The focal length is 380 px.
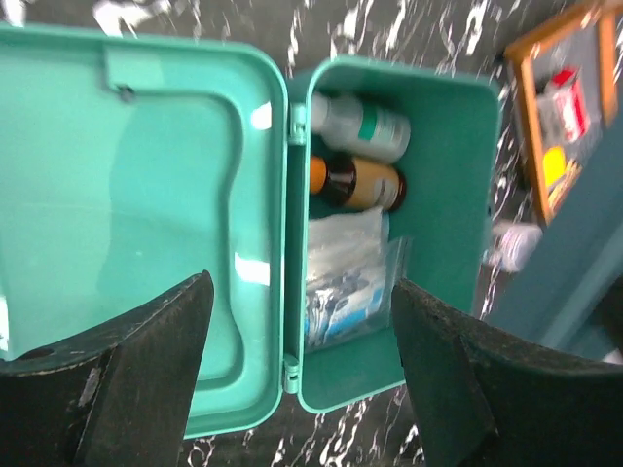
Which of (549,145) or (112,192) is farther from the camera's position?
(549,145)

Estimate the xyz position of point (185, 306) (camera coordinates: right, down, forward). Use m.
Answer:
(-0.037, 0.022, 0.118)

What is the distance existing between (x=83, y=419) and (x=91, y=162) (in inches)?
6.47

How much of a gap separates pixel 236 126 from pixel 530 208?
18.49 inches

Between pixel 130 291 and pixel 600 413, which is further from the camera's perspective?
pixel 130 291

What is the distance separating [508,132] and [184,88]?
0.417m

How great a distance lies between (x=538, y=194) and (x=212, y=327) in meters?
0.449

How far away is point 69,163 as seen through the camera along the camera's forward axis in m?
0.193

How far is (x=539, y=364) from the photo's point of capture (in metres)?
0.066

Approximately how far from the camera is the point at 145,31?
258 mm

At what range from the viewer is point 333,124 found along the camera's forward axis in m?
0.312

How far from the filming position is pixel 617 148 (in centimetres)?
13.5

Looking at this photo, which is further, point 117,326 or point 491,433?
point 117,326

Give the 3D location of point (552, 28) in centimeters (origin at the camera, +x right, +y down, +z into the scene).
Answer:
(27.7, -23.2, 42.1)

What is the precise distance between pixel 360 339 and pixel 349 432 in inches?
7.60

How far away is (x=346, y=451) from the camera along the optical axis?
453 millimetres

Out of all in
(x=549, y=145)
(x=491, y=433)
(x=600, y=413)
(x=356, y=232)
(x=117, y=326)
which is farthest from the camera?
(x=549, y=145)

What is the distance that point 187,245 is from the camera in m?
0.220

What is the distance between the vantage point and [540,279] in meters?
0.156

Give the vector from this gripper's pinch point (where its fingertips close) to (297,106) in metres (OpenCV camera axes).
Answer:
(-0.002, -0.083, 0.038)

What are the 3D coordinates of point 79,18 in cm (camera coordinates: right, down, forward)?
(-14.3, -13.8, 23.9)

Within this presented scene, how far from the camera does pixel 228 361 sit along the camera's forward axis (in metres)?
0.242

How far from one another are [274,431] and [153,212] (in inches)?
11.33

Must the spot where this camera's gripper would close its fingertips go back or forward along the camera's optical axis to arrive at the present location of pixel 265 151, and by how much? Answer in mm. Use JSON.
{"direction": "forward", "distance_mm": 57}

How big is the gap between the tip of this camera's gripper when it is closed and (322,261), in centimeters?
15.3

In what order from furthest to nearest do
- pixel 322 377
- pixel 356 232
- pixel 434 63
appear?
pixel 434 63, pixel 356 232, pixel 322 377

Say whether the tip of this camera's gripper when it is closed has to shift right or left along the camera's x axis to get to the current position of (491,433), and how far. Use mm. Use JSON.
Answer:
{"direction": "right", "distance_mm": 36}
